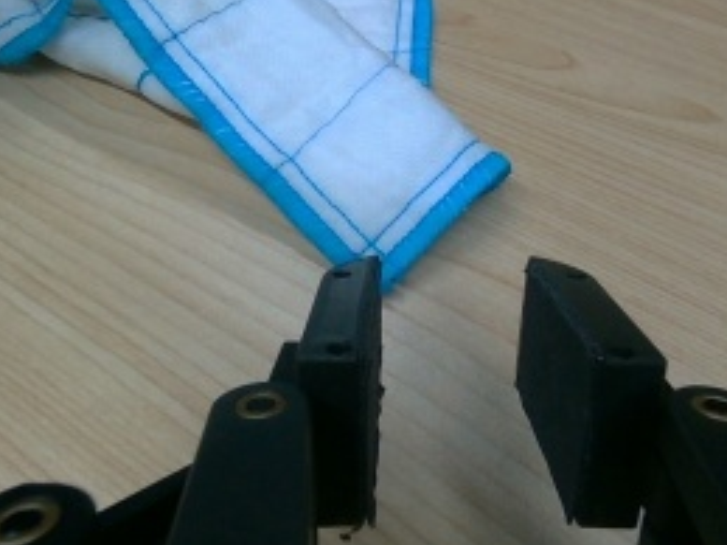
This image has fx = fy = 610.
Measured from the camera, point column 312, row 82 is 7 in away.
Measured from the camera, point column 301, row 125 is 7 in away.
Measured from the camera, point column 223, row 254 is 7 in away.
